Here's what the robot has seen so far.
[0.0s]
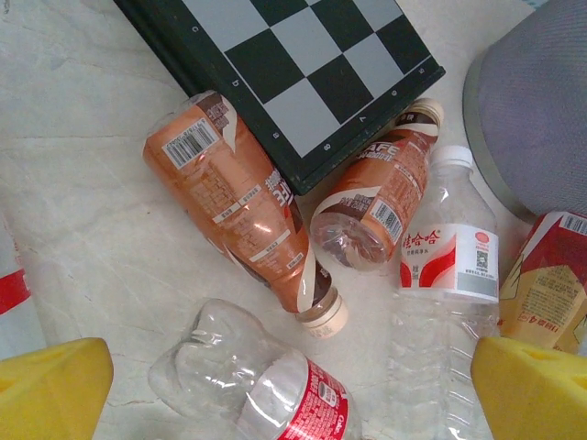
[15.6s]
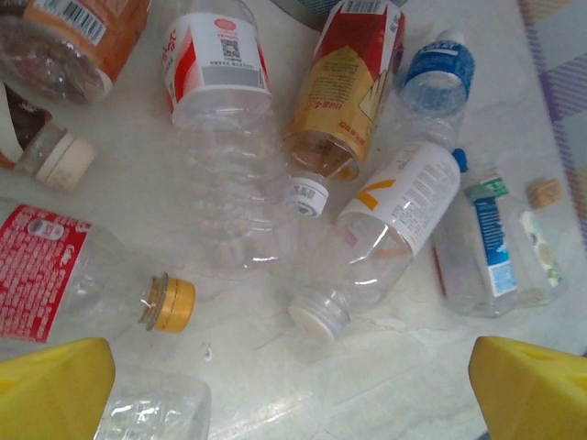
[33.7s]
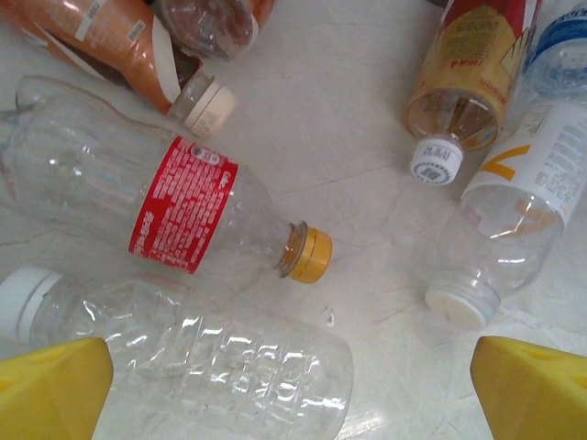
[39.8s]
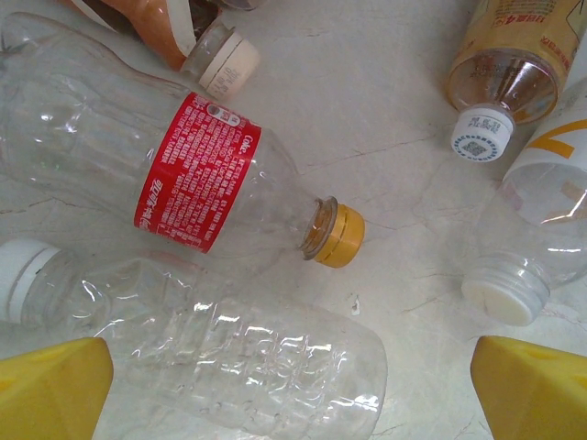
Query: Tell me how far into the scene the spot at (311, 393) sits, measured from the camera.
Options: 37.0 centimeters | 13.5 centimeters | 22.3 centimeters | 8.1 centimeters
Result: 13.5 centimeters
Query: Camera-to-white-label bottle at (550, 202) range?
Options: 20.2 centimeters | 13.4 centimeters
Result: 20.2 centimeters
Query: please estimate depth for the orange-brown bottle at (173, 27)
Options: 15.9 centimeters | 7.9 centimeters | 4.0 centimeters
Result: 15.9 centimeters
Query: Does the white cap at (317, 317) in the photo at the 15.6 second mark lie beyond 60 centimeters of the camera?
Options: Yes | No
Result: No
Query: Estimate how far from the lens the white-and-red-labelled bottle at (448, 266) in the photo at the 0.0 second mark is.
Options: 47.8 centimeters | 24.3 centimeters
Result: 24.3 centimeters
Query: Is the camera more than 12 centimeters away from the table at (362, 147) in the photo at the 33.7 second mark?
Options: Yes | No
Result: Yes
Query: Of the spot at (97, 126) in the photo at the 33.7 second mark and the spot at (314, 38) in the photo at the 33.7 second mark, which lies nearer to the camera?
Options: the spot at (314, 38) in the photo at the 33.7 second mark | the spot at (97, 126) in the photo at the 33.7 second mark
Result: the spot at (97, 126) in the photo at the 33.7 second mark
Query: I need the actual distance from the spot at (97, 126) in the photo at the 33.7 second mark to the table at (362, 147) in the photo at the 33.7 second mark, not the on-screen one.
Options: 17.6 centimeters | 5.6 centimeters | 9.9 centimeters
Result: 17.6 centimeters
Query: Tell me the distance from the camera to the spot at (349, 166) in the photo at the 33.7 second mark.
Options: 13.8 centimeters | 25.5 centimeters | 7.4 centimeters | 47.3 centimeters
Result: 25.5 centimeters
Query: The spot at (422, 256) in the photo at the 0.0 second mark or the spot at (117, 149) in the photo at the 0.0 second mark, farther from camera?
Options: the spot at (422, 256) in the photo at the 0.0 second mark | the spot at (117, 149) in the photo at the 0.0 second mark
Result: the spot at (422, 256) in the photo at the 0.0 second mark
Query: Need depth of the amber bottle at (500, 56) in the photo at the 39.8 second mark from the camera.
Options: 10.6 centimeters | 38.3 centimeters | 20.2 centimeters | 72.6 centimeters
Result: 20.2 centimeters
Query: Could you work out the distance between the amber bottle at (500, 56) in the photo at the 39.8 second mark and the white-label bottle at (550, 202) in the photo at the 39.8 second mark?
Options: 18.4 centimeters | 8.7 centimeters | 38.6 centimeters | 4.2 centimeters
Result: 8.7 centimeters
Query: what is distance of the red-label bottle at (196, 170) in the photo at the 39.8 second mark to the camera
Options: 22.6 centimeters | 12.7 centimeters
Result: 12.7 centimeters
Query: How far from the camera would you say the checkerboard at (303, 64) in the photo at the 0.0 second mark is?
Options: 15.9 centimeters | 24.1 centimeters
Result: 24.1 centimeters
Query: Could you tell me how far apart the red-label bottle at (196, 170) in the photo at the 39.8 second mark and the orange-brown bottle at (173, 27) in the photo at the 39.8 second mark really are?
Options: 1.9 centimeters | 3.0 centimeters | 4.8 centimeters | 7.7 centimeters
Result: 7.7 centimeters
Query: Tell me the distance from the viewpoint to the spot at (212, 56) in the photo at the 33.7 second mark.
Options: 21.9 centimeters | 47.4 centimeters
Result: 21.9 centimeters
